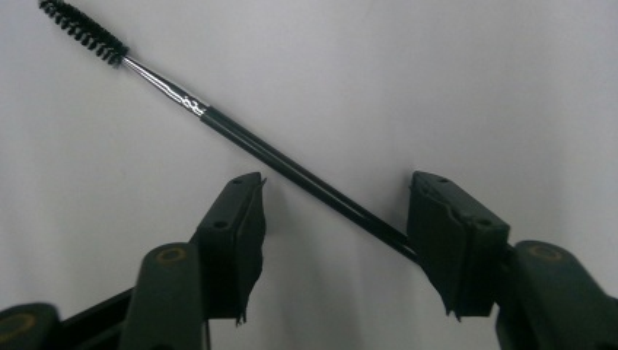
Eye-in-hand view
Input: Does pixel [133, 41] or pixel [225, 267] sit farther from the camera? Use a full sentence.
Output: Looking at pixel [133, 41] and pixel [225, 267], the one further back is pixel [133, 41].
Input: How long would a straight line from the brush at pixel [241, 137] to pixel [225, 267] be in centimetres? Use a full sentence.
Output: A string stretched from the brush at pixel [241, 137] to pixel [225, 267] would measure 4.8 cm.
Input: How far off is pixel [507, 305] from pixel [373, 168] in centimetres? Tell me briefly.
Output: The straight-line distance between pixel [373, 168] and pixel [507, 305] is 5.5 cm.
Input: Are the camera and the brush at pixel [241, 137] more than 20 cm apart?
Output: no
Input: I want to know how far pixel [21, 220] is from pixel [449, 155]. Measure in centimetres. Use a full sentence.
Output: Measured point to point, pixel [21, 220] and pixel [449, 155] are 14.6 cm apart.
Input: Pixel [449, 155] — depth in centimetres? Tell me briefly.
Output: By my estimate, pixel [449, 155] is 10.5 cm from the camera.
